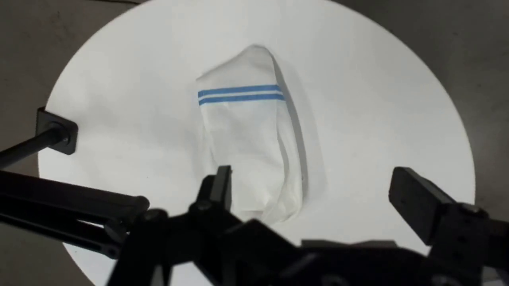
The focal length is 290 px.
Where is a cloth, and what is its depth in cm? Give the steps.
Position in the image: (244, 122)
Edge pixels: (233, 57), (273, 224)
Apparent size = √((273 − 233)² + (224 − 57)²) = 172 px
Physical size ≈ 31.0 cm
Distance from the camera = focal length × physical size / apparent size = 290 × 31.0 / 172 = 52.3 cm
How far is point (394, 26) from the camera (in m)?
1.12
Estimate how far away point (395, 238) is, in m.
0.60
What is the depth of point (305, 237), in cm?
62.5
